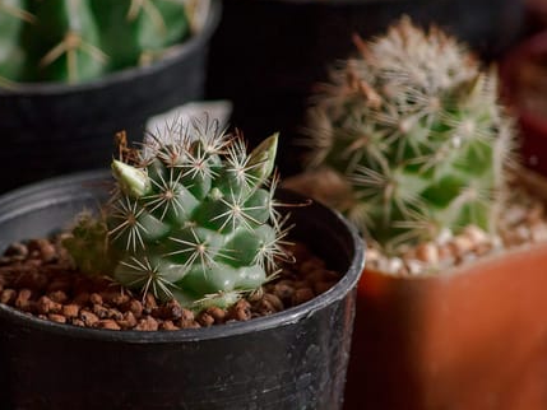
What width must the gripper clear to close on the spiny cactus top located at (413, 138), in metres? 0.045 m
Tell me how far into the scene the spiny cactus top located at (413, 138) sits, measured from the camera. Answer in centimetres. 40.2 cm
